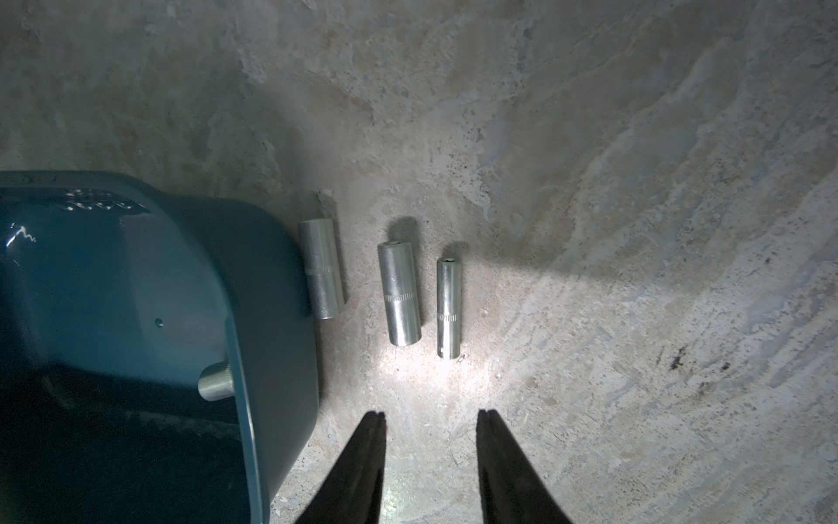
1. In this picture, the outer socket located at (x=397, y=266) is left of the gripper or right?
left
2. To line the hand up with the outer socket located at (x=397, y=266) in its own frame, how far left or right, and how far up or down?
13 mm to the left; 25 mm up
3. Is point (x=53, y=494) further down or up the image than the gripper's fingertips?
down
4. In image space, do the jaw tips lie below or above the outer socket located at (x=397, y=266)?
below
